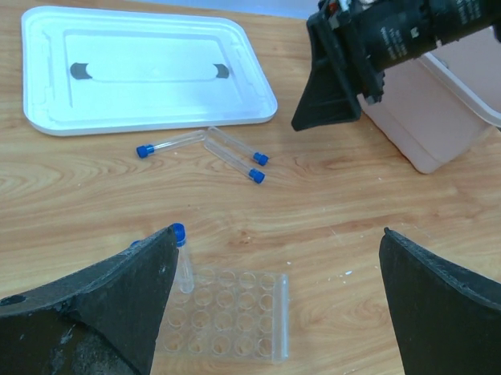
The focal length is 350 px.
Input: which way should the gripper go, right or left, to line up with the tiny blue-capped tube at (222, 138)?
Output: left
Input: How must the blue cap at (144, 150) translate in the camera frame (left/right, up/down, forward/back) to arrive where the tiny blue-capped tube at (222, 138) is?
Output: right by 8 cm, up by 2 cm, forward by 5 cm
